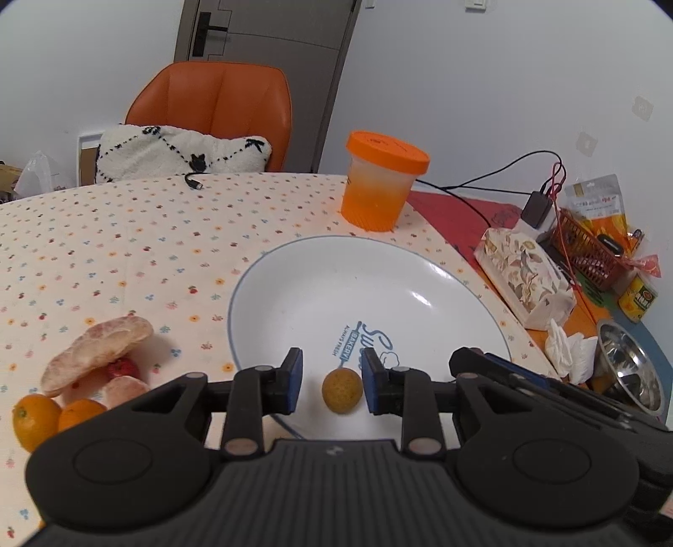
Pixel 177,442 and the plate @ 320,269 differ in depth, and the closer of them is pixel 177,442.
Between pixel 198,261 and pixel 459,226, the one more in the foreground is pixel 198,261.
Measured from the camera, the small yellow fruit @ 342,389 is 17.1 centimetres away.
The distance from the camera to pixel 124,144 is 57.3 centimetres.
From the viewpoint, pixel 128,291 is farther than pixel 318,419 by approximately 4.4 centimetres.
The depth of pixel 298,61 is 129.7 centimetres.
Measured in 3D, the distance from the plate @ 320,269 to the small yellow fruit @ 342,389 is 11.4 centimetres.
